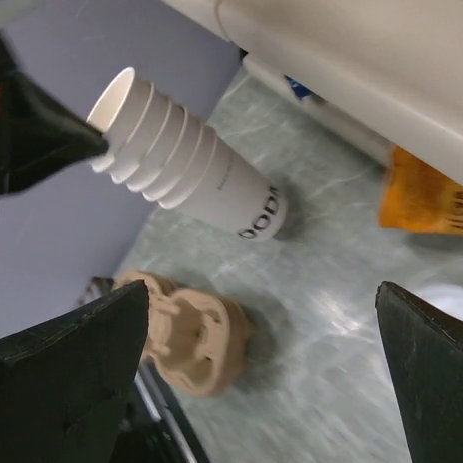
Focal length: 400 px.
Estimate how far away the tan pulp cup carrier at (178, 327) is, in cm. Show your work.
Actual size ≈ 10.1 cm
Endpoints: (163, 375), (192, 289)
Apparent size = sqrt((192 - 163)^2 + (375 - 289)^2) = 91 px
Depth = focal length * actual size / apparent size = 400 * 10.1 / 91 = 44.4 cm
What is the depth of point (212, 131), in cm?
35.3
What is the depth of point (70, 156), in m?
0.266
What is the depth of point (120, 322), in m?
0.120
